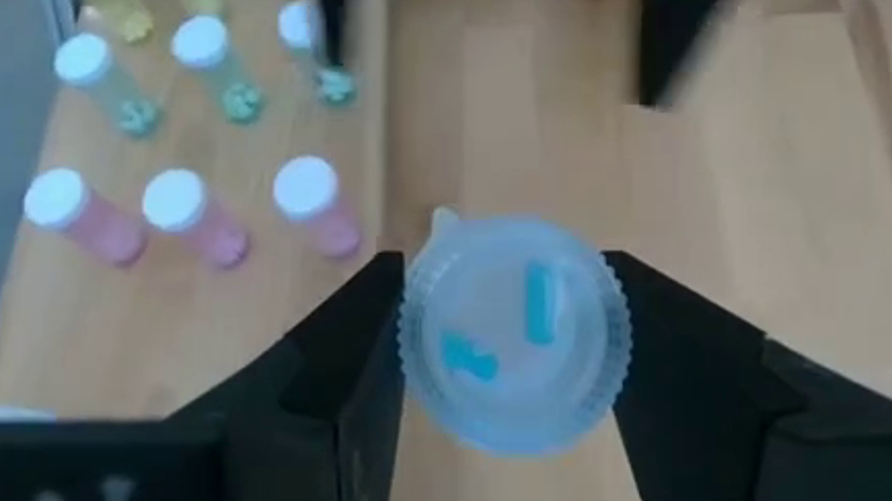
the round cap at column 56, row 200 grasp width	0.026 m
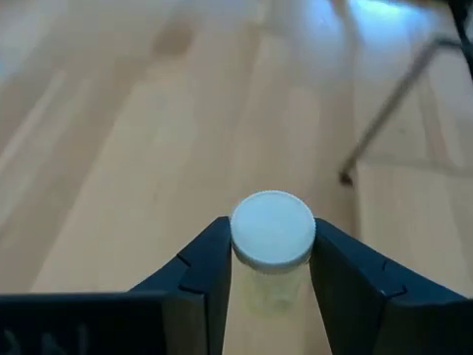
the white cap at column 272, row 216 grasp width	0.025 m
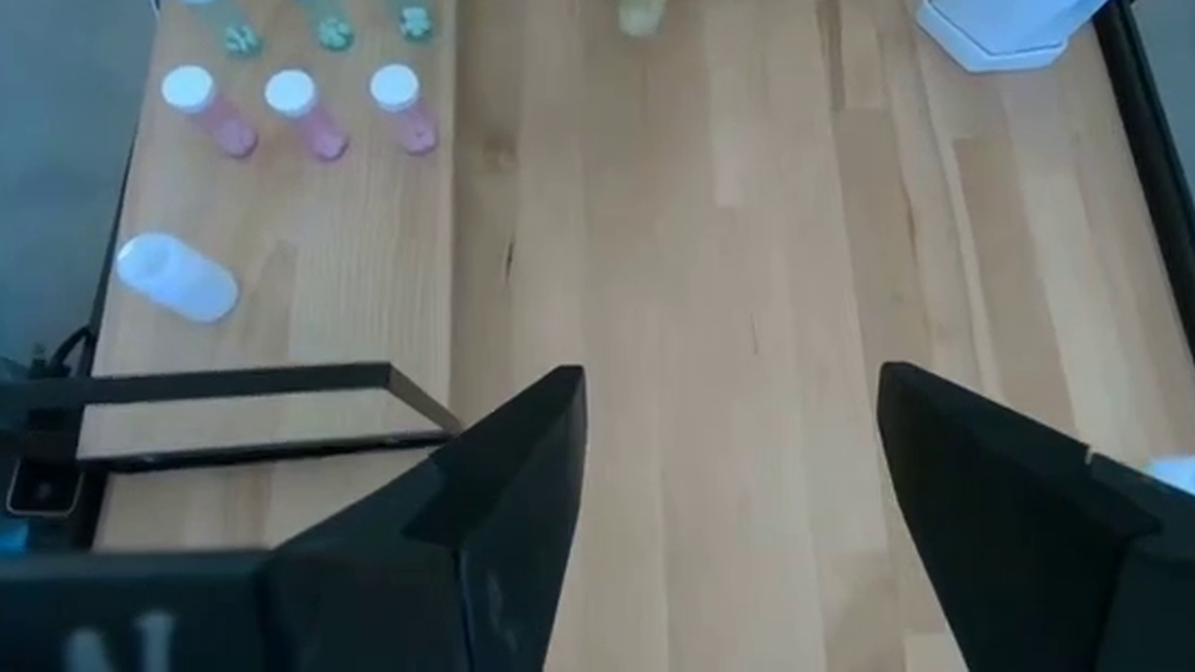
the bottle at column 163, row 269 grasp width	0.033 m
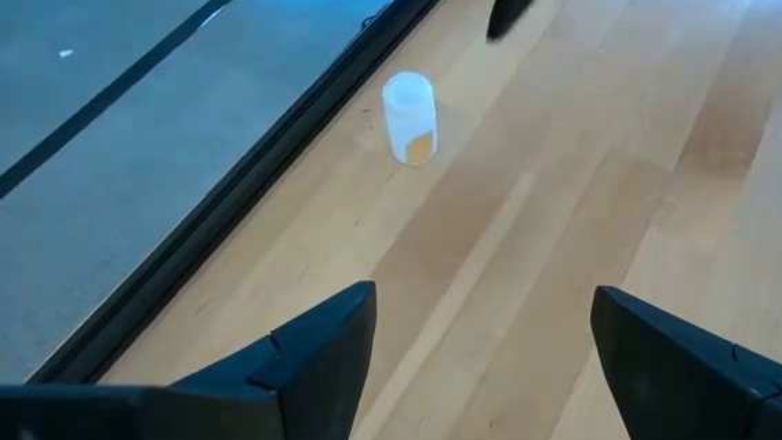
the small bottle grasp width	0.031 m
